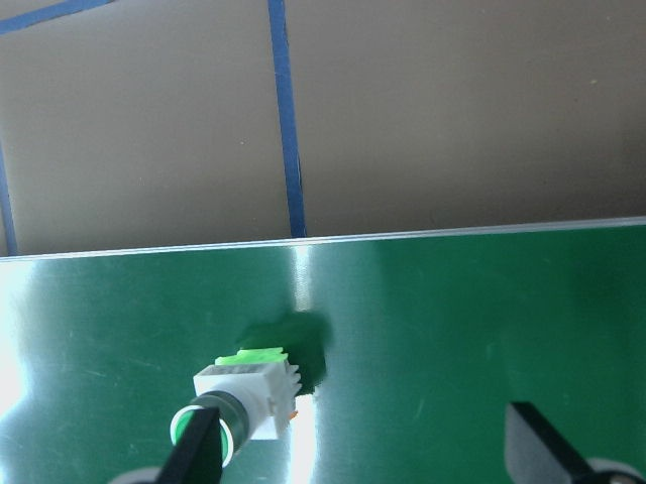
depth of pixel (x=59, y=159) (m): 0.34
depth of pixel (x=387, y=193) (m): 0.28
depth of pixel (x=468, y=146) (m): 0.26
depth of pixel (x=63, y=286) (m): 0.27
depth of pixel (x=45, y=178) (m): 0.35
depth of pixel (x=332, y=261) (m): 0.22
spatial distance pixel (x=45, y=178) to pixel (x=87, y=394) (m): 0.17
pixel (x=59, y=159) distance from pixel (x=332, y=261) (m): 0.24
